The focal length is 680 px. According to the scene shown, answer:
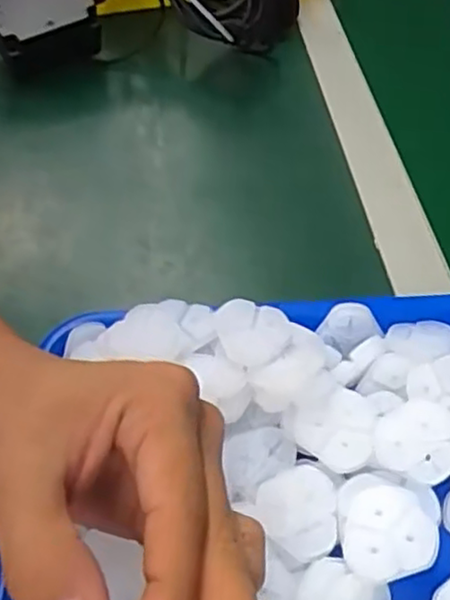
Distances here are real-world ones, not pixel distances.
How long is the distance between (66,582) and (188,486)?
0.041 m

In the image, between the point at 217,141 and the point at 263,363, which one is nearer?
the point at 263,363

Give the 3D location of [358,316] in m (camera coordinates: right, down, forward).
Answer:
(0.070, 0.008, 0.356)

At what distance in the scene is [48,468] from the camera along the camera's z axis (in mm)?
212

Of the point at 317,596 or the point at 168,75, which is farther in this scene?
the point at 168,75

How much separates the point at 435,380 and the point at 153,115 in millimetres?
343

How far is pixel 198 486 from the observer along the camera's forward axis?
0.210 meters

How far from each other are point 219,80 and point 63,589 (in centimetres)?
46.6

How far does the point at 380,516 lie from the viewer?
0.928 feet

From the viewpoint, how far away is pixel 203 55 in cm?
58.9

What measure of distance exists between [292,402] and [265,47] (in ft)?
1.272

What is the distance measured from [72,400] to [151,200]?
0.297 meters

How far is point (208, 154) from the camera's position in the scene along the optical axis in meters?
0.518

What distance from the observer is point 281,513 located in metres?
0.288

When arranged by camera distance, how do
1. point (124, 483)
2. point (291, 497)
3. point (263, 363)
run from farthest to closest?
1. point (263, 363)
2. point (291, 497)
3. point (124, 483)

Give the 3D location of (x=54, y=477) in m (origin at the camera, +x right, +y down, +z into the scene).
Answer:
(-0.050, 0.052, 0.211)

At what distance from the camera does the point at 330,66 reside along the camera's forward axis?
58.2 cm

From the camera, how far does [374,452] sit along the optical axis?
0.308 metres

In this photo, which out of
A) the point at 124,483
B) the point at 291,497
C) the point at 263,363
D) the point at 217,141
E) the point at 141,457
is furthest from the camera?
the point at 217,141

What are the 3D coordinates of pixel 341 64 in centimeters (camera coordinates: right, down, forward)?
(10.3, -20.7, 58.4)

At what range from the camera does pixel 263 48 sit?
0.590 metres

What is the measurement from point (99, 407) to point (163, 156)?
332mm

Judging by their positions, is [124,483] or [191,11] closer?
[124,483]
